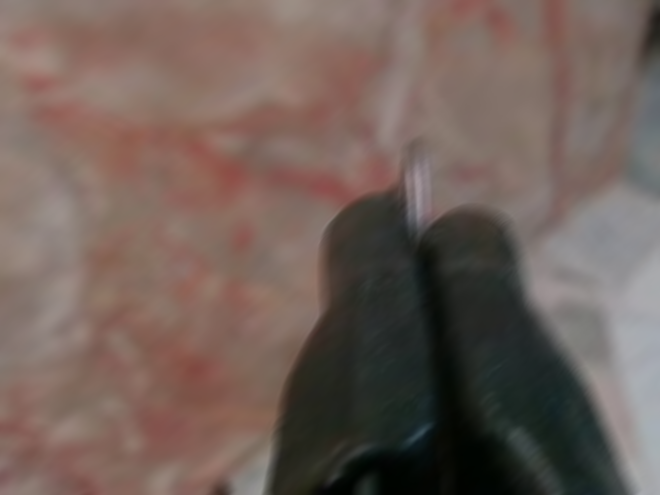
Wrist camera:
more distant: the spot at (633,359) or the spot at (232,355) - the spot at (633,359)
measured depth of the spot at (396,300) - 6.8 centimetres
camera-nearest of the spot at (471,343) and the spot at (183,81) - the spot at (471,343)
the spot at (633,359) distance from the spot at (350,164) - 64.4 centimetres
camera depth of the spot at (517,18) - 50.1 centimetres
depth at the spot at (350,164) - 48.3 centimetres
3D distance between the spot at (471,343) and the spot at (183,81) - 34.2 centimetres
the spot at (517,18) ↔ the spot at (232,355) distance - 40.1 centimetres
